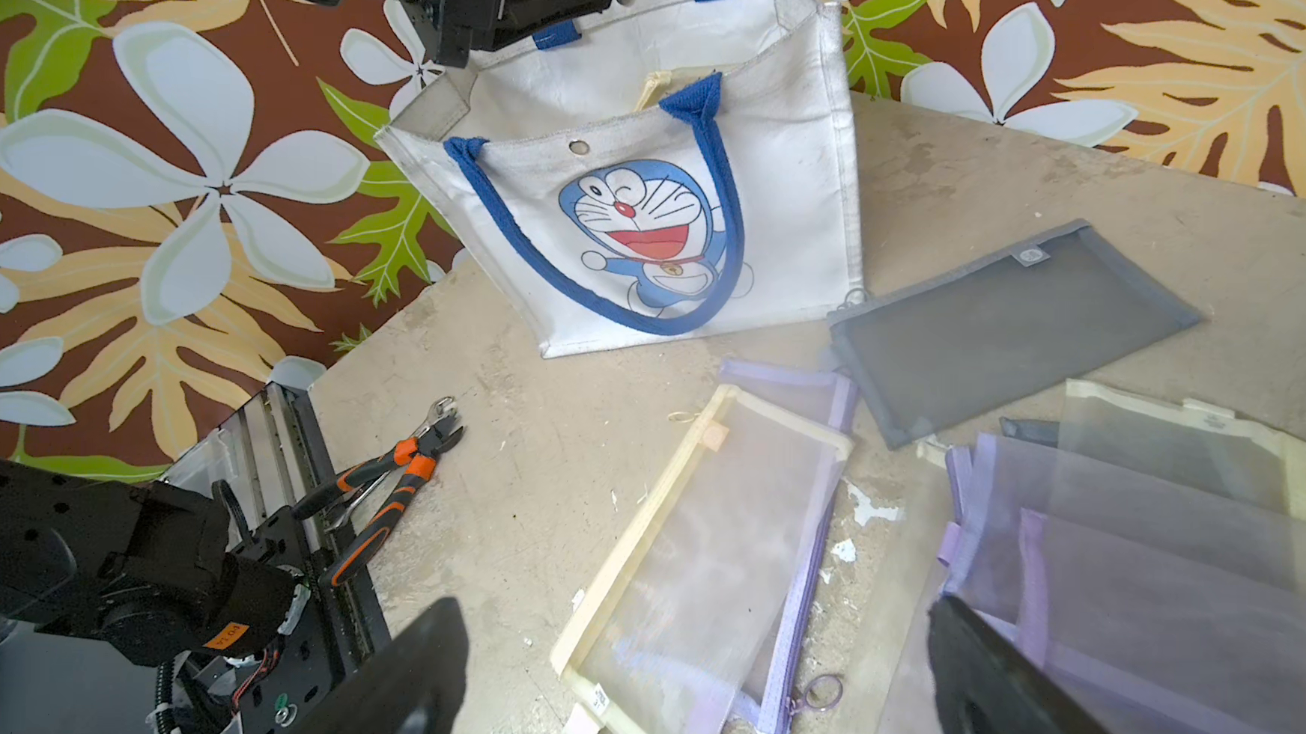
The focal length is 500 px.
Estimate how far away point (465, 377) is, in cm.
53.5
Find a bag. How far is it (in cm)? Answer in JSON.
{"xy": [654, 224], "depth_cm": 37.0}
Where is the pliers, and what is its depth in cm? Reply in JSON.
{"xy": [439, 432], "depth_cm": 48.8}
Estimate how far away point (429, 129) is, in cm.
36.0
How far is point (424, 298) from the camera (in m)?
0.636
